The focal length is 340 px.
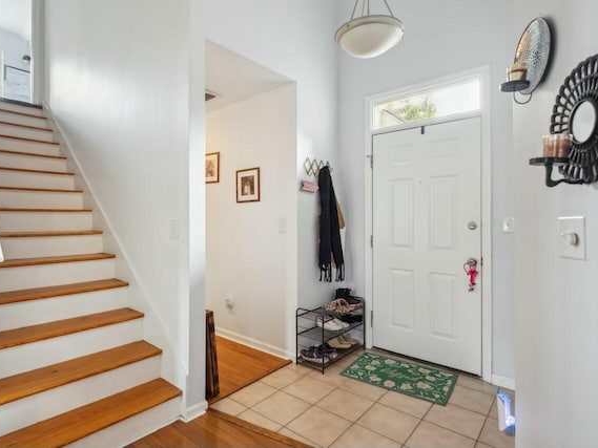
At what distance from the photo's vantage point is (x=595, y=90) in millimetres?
911

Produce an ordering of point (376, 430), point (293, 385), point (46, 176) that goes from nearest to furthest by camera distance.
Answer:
point (376, 430)
point (293, 385)
point (46, 176)

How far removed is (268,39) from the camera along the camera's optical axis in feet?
8.57

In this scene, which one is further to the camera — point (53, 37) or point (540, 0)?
point (53, 37)

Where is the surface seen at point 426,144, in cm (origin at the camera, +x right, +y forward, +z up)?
(105, 289, 66)

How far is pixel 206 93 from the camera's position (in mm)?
3106

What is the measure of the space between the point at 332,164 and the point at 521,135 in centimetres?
201

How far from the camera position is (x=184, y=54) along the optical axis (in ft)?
6.75

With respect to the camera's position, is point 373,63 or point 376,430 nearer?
point 376,430

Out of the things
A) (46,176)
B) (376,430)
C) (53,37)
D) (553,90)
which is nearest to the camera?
(553,90)

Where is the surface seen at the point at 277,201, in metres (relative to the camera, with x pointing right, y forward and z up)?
(-0.19, 3.02, 0.19)

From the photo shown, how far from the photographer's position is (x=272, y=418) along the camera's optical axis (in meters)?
2.09

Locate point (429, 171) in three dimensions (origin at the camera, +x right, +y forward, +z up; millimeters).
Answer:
(1069, 2875, 432)

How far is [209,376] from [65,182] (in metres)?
2.36

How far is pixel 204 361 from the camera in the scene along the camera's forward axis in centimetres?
216

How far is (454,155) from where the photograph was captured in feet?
9.05

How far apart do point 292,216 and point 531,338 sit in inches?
76.0

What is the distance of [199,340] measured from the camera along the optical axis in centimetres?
212

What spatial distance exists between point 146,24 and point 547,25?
2338 mm

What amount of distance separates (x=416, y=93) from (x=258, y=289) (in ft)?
7.25

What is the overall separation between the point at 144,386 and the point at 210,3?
2.44m

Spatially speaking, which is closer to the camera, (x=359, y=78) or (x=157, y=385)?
(x=157, y=385)

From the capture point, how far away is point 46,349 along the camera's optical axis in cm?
191
